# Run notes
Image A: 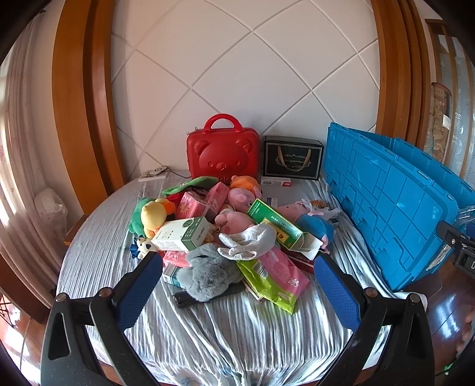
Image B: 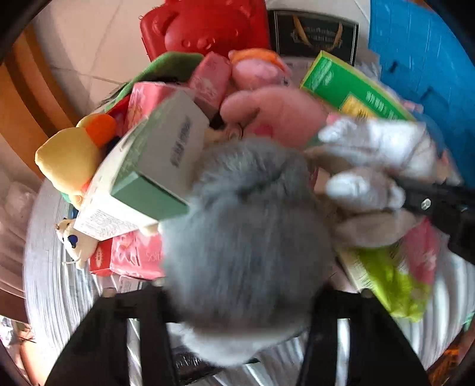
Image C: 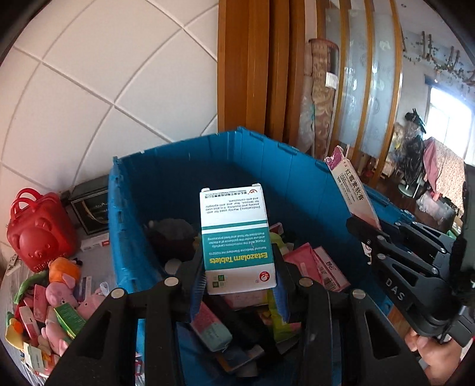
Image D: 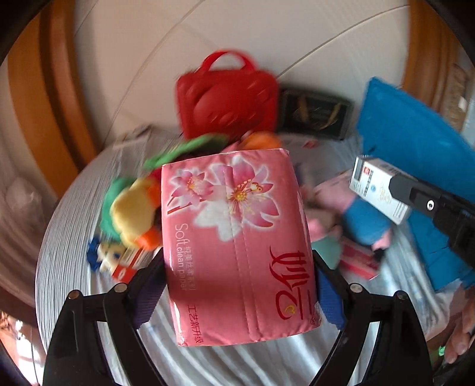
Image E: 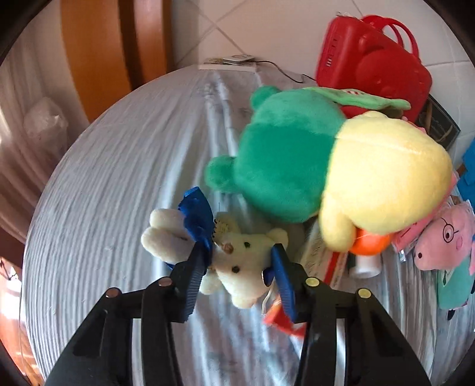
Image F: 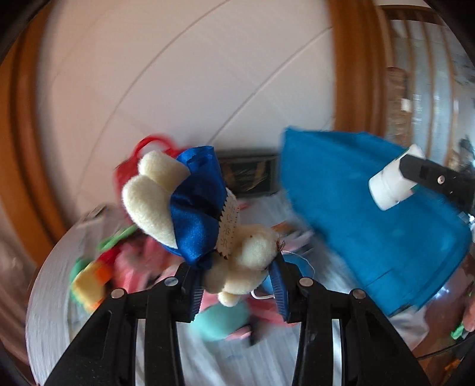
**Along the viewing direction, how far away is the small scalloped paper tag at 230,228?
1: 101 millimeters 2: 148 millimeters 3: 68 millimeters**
1

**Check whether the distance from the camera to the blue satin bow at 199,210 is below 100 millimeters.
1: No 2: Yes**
2

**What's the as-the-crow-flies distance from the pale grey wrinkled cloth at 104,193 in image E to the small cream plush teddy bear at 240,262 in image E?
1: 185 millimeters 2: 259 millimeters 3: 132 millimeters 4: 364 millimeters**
1

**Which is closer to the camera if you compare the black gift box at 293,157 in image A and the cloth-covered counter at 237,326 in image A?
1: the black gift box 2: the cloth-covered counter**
2

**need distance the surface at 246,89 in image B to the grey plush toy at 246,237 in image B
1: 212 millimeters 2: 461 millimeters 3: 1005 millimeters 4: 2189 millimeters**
1

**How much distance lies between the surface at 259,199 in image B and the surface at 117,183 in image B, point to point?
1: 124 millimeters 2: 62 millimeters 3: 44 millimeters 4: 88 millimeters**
2

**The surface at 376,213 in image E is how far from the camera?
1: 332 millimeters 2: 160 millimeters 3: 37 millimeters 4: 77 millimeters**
4

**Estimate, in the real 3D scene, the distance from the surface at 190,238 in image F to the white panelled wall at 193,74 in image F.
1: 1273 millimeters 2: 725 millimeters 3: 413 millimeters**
2

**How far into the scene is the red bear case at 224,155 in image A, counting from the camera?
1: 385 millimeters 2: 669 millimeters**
2

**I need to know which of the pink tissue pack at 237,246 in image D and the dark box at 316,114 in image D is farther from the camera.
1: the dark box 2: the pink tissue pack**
1

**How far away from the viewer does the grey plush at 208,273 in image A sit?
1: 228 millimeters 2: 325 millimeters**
2

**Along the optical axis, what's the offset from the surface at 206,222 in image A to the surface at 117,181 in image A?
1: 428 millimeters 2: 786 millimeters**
1

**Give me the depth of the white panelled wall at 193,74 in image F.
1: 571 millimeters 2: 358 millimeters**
1

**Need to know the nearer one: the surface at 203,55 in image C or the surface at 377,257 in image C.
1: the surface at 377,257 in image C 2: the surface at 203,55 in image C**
1

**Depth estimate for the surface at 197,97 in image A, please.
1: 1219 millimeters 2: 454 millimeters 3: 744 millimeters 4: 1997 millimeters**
3

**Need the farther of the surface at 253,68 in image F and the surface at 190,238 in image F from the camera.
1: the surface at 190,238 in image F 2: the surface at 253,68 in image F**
2

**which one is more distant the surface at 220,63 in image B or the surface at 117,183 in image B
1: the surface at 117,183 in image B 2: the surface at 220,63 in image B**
2

